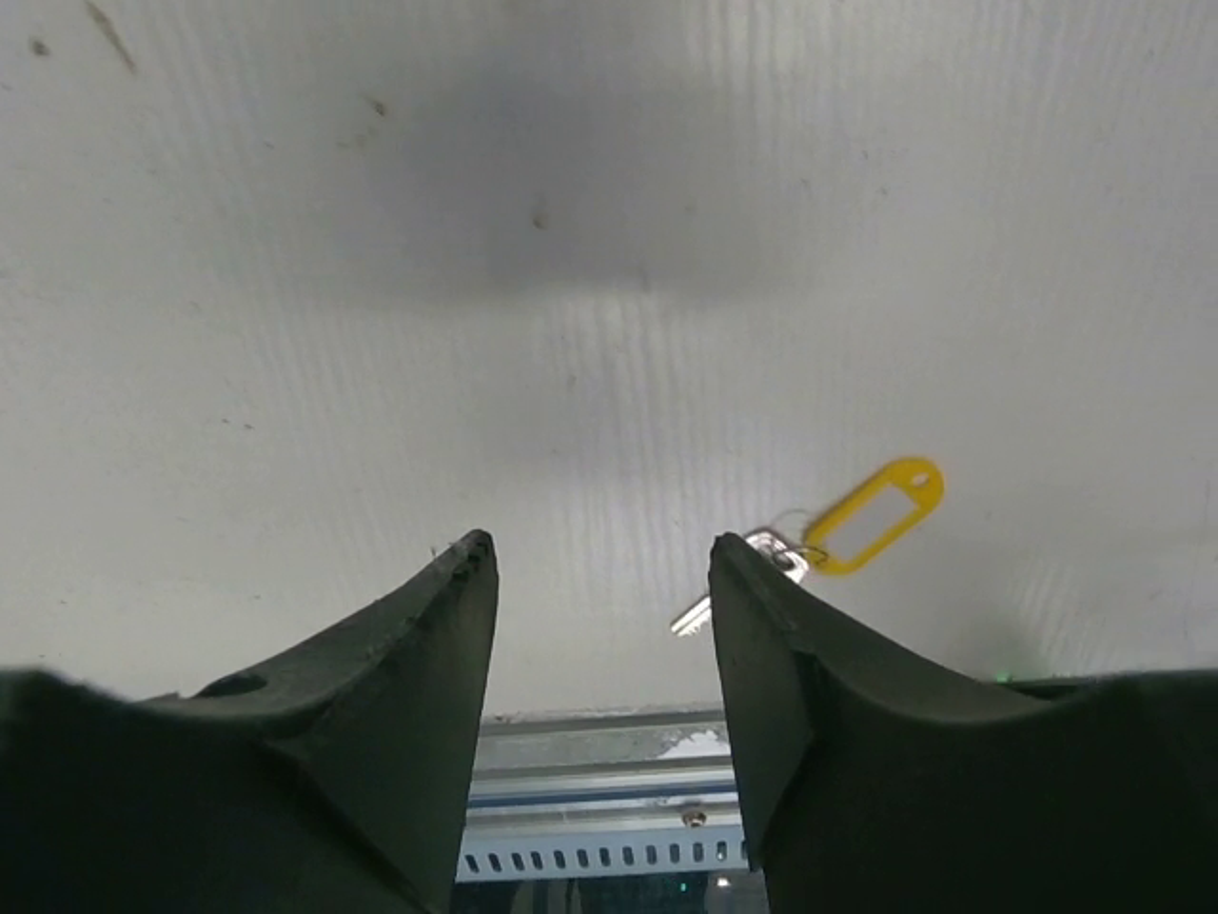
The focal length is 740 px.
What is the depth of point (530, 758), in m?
0.302
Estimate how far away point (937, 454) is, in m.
0.218
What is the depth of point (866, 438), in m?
0.215
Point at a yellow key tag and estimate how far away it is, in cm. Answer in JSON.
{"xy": [903, 494], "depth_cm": 22.6}
